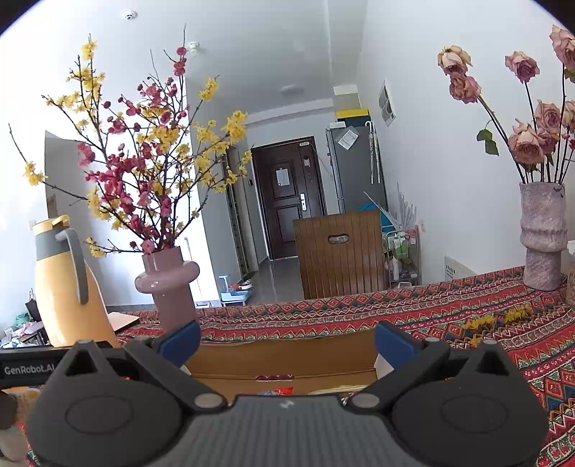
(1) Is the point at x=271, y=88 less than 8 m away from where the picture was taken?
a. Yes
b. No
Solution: a. Yes
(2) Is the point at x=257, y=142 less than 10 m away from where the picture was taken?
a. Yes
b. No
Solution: a. Yes
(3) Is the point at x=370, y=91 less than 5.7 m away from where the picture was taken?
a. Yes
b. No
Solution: a. Yes
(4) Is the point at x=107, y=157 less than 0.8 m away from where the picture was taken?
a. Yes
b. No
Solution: a. Yes
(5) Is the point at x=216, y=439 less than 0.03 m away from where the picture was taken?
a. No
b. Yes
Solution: a. No
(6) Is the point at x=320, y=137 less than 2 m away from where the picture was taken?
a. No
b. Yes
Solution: a. No
